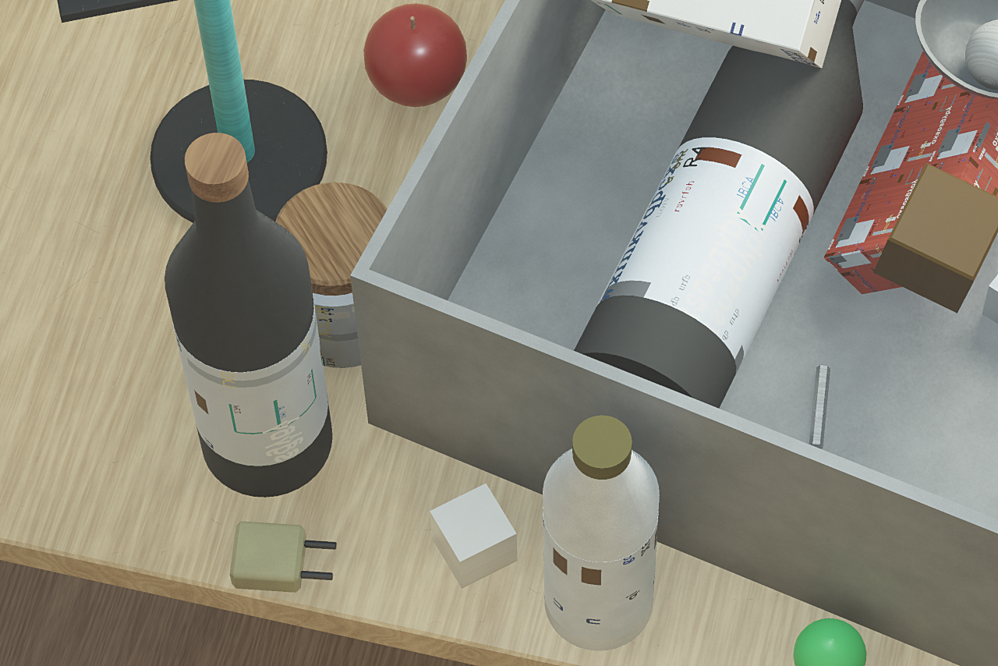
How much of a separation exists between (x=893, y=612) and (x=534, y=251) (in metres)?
0.32

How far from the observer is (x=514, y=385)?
166.1 centimetres

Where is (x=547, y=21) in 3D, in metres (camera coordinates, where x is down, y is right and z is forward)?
(-0.181, 0.028, 1.798)

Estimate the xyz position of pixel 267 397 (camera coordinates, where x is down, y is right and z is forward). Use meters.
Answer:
(0.035, -0.125, 1.661)

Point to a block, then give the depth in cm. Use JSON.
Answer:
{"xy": [473, 536], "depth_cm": 171.0}

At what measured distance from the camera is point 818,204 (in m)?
1.81

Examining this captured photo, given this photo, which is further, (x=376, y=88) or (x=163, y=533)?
(x=376, y=88)

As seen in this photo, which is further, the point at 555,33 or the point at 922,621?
the point at 555,33

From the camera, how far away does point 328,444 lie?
1769 mm

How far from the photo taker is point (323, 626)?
5.730 ft

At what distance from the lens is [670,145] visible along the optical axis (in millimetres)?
1871

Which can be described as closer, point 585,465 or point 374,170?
point 585,465

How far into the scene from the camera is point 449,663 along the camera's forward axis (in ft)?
8.42

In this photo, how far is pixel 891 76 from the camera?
189.2 cm

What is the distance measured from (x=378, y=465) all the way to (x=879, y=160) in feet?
1.14

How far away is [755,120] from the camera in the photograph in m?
1.77

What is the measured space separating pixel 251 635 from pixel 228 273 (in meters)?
1.05

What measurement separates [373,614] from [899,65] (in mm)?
481
